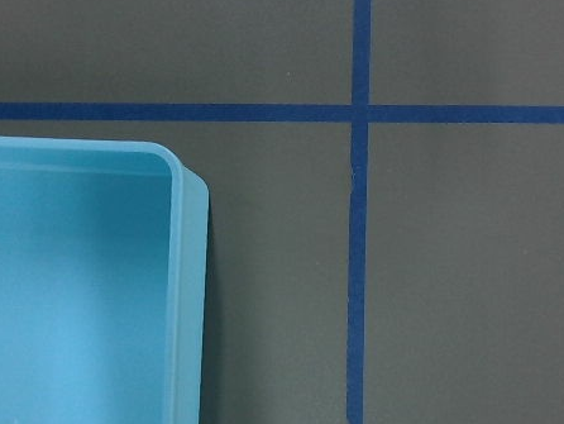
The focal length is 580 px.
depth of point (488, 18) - 0.344 meters
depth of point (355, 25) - 0.349 meters
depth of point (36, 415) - 0.361 meters
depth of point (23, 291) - 0.361 meters
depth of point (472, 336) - 0.346 meters
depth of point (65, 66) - 0.361 meters
